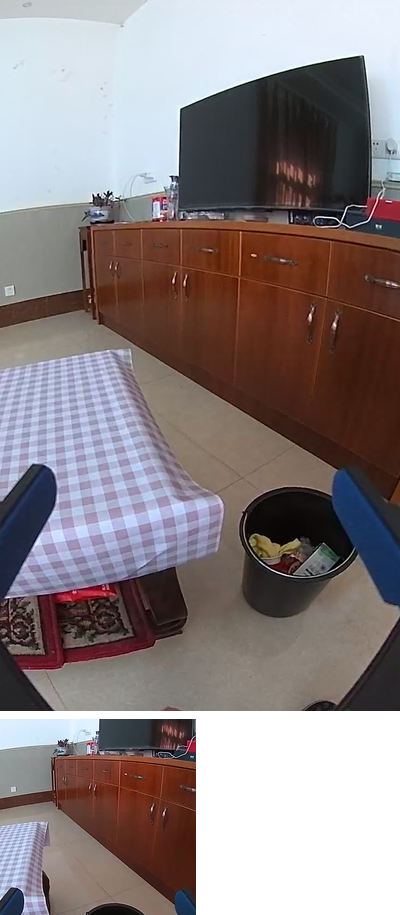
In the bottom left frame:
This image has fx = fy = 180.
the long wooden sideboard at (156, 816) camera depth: 96cm
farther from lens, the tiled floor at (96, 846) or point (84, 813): Point (84, 813)
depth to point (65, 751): 270cm
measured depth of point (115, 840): 138cm
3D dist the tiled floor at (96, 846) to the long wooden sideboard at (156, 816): 76cm
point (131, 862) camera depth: 123cm
